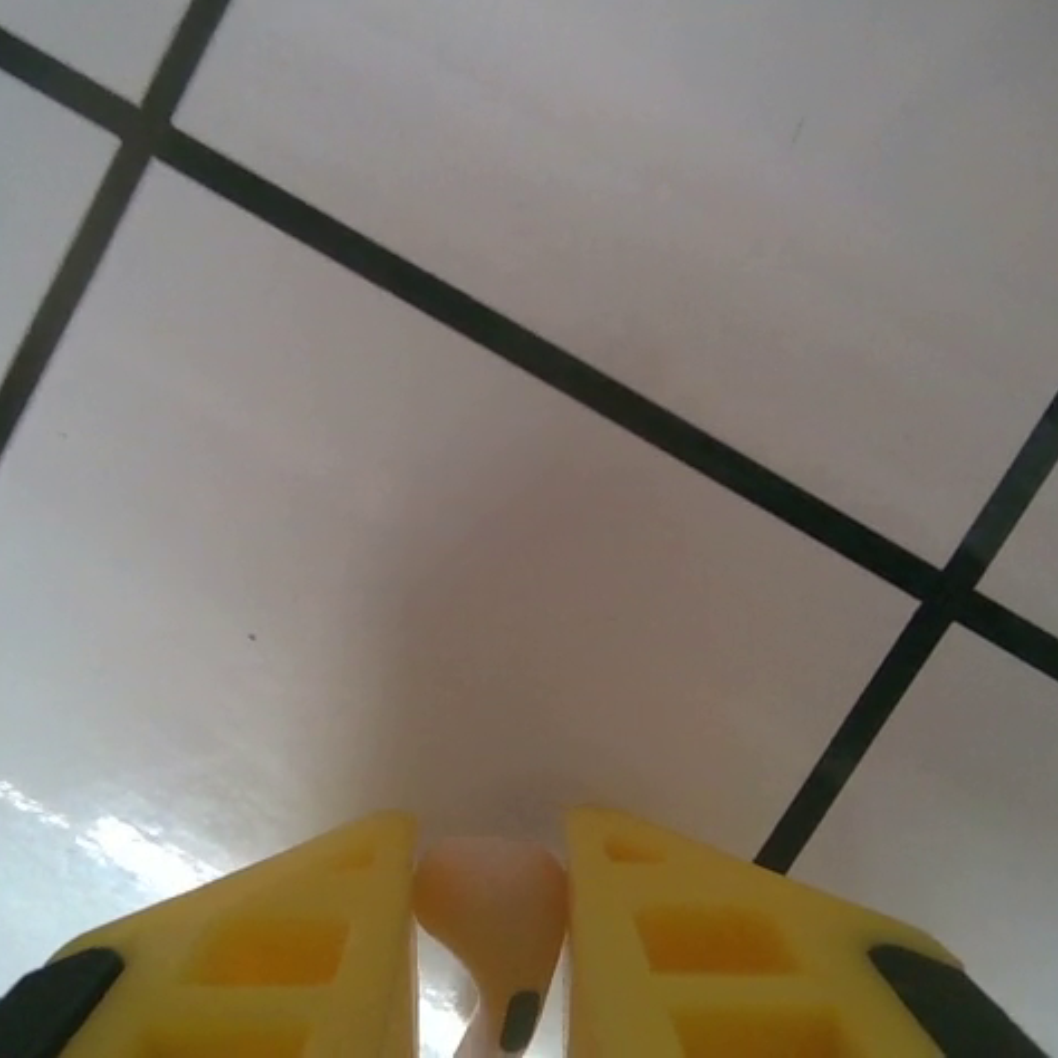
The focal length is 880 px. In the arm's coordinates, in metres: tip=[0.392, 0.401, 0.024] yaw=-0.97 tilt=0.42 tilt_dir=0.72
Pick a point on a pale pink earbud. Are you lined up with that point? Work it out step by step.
Pale pink earbud: pixel (489, 925)
Spot straight below the gripper: (489, 856)
Error right in the image: about 0.000 m
Error up in the image: about -0.005 m
Image right, in the arm's axes = (cos(yaw), sin(yaw)) = (cos(-0.97), sin(-0.97)) = (0.565, -0.825)
Image up, in the arm's axes = (-sin(yaw), cos(yaw)) = (0.825, 0.565)
Move = error right * image right + error up * image up = 0.000 * (0.565, -0.825) + (-0.005) * (0.825, 0.565) = (-0.004, -0.003) m
Goal = tip + move = (0.392, 0.401) + (-0.004, -0.003) = (0.388, 0.398) m
Length of the move = sqrt((-0.004)^2 + (-0.003)^2) = 0.005 m
Lined up (within 0.02 m)? 0.005 < 0.02, so yes
